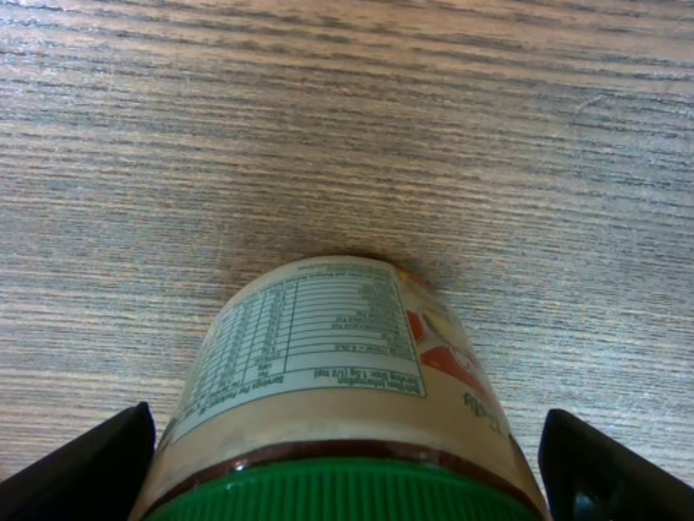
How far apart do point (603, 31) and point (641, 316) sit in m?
0.071

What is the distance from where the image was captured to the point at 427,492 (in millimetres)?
53

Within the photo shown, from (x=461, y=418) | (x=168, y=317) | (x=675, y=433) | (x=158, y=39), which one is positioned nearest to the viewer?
(x=461, y=418)

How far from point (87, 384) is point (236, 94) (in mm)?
87

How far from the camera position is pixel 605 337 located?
4.86 inches

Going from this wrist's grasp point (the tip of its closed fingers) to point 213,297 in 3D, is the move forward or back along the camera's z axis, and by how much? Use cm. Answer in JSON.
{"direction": "forward", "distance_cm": 2.1}

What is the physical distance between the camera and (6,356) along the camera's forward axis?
121 mm

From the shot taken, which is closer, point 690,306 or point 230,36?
point 230,36

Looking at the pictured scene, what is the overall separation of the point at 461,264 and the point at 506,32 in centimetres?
5.1

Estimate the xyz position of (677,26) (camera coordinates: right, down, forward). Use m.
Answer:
(0.066, -0.047, 0.093)

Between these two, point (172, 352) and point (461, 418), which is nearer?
point (461, 418)

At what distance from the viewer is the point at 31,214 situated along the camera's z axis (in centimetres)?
10.6

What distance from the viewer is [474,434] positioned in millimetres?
64

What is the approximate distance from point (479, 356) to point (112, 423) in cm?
8.8

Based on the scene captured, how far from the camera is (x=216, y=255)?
111 millimetres

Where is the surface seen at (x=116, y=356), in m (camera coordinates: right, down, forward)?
(-0.060, 0.025, 0.122)

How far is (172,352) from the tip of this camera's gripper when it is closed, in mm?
54

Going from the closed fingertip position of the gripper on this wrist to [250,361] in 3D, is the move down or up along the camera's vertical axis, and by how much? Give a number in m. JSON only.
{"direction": "up", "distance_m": 0.019}

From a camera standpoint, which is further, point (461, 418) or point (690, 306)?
point (690, 306)

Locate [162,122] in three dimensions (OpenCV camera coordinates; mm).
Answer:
(-39, -29, 98)

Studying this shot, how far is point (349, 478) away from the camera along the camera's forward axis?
0.053 metres

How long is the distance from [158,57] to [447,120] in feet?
0.198

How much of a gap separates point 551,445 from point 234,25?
102 mm

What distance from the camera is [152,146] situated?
3.93 inches

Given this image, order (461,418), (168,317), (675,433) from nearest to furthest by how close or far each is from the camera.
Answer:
(461,418), (168,317), (675,433)

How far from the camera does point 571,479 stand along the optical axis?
8.2 centimetres

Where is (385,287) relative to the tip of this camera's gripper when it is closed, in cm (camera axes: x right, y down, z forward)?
(0.8, -2.9, 0.1)
